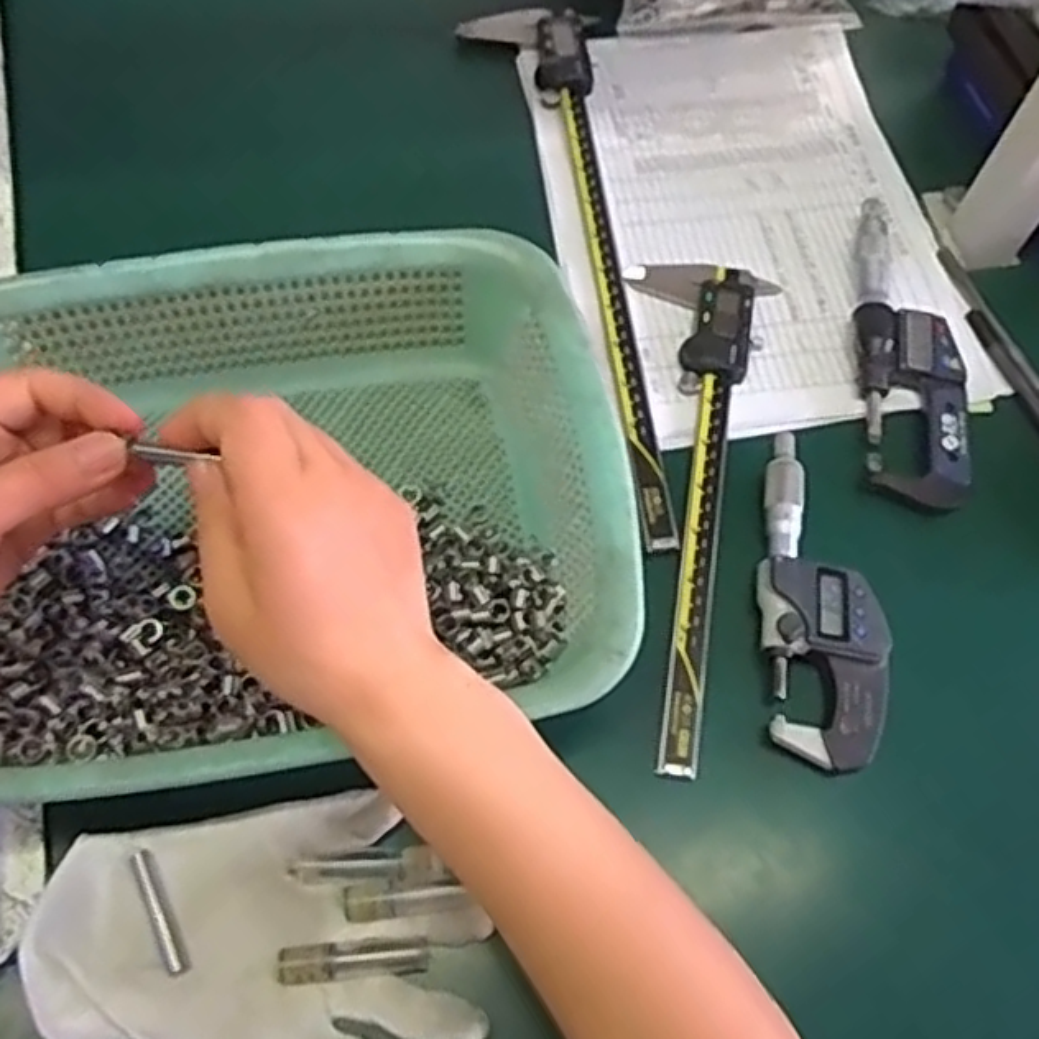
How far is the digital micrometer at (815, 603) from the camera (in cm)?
45.7
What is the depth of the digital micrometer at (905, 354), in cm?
52.1
